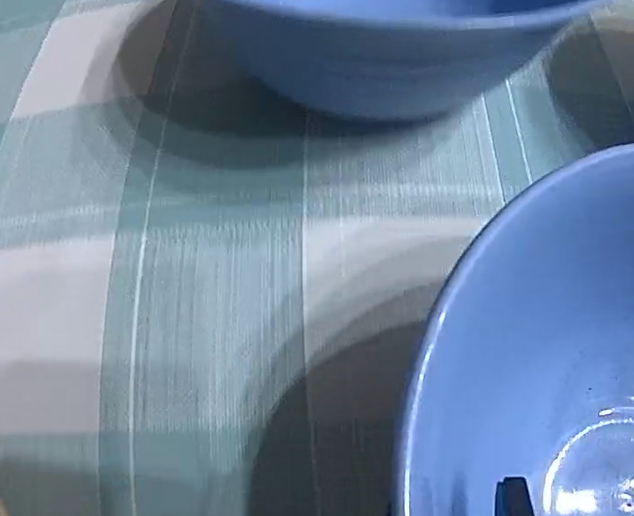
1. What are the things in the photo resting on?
A checked cloth
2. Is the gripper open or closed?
It can't be told from this photo, because not enough of the gripper is in view.
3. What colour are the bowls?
Blue
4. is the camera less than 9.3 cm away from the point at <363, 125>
No.
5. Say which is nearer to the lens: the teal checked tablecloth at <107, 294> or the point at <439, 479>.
The point at <439, 479>.
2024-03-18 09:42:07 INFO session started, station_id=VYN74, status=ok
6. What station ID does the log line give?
VYN74
